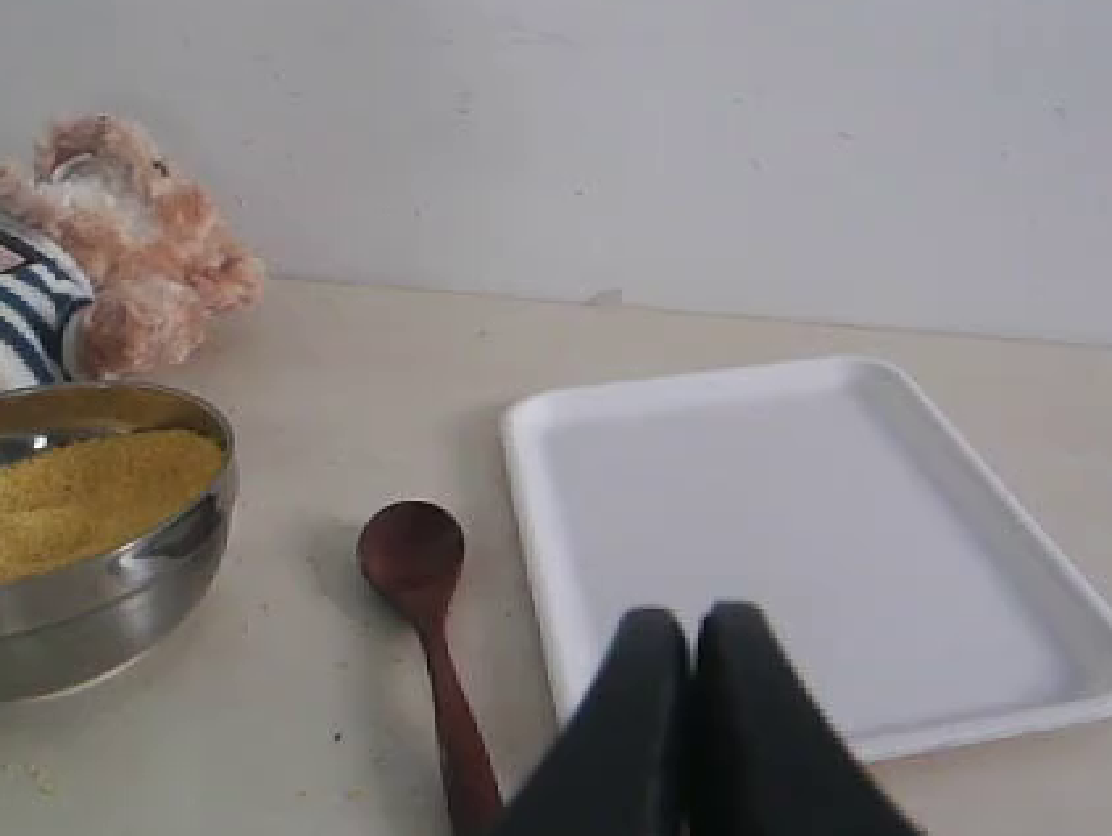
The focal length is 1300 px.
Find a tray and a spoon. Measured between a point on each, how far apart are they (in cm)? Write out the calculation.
Tray: pixel (783, 541), depth ≈ 52.6 cm
Spoon: pixel (430, 642), depth ≈ 46.0 cm
Difference across the image ≈ 13.2 cm
Depth difference = 52.6 - 46.0 = 6.6 cm
Distance = √(difference across the image² + depth difference²) = √(13.2² + 6.6²) = 14.8 cm
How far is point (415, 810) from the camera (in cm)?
39.8
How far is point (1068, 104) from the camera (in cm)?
63.2
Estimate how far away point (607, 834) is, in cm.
7.9
